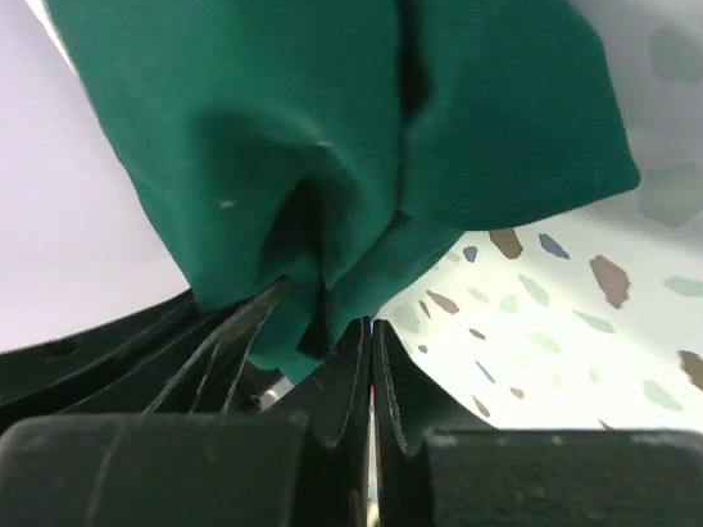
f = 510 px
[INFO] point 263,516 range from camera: 3.1 centimeters.
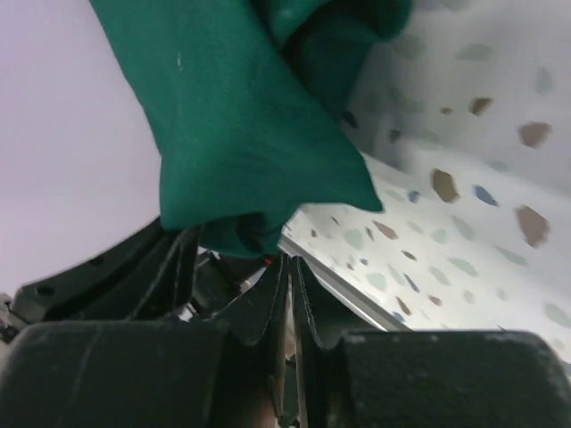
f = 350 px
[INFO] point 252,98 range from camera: 13.0 centimeters.
